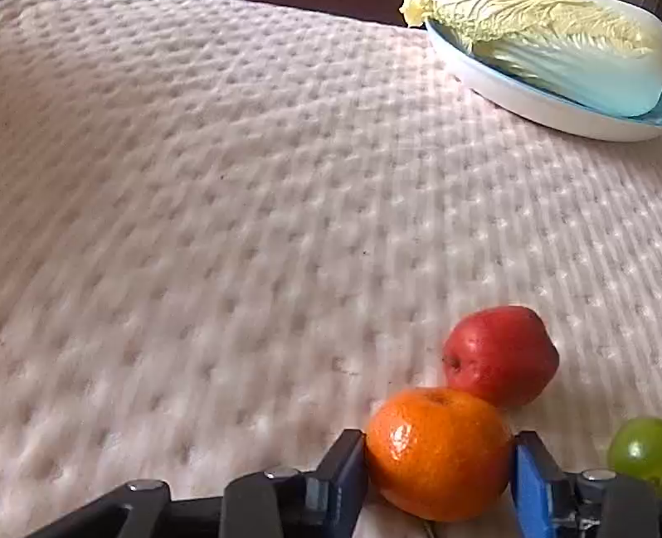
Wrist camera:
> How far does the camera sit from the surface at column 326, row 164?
29.3 centimeters
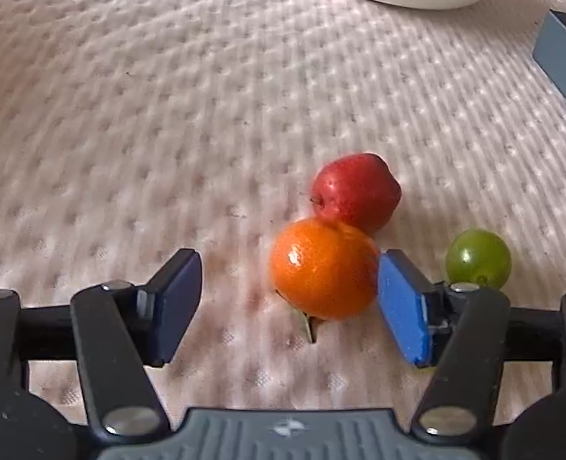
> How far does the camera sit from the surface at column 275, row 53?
31.3 centimeters
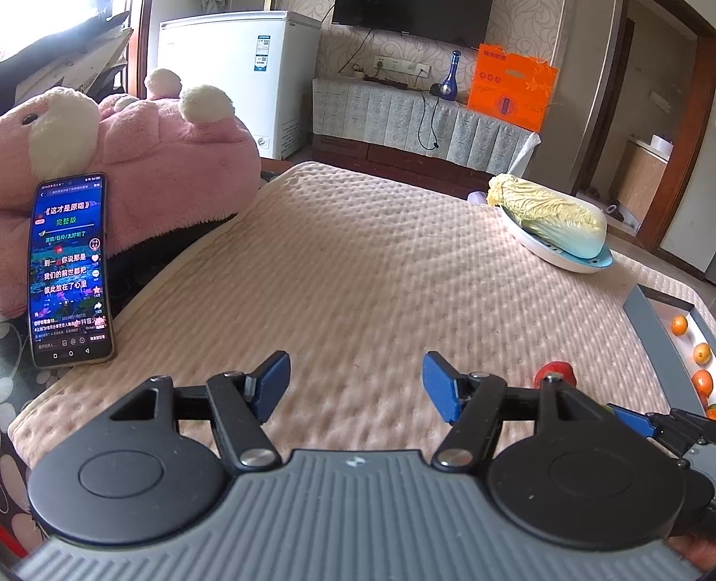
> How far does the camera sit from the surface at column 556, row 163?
180.3 centimeters
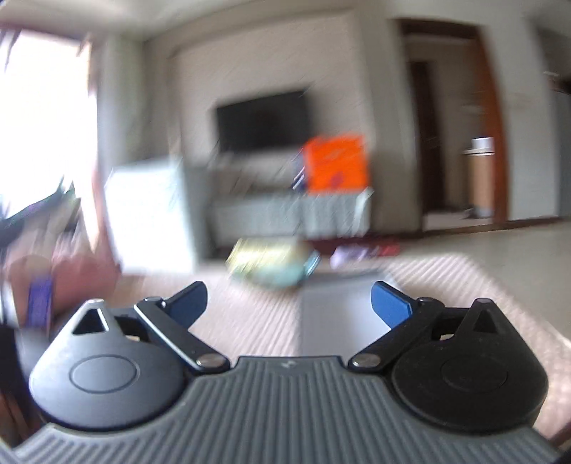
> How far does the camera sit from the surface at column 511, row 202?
190.9 centimeters
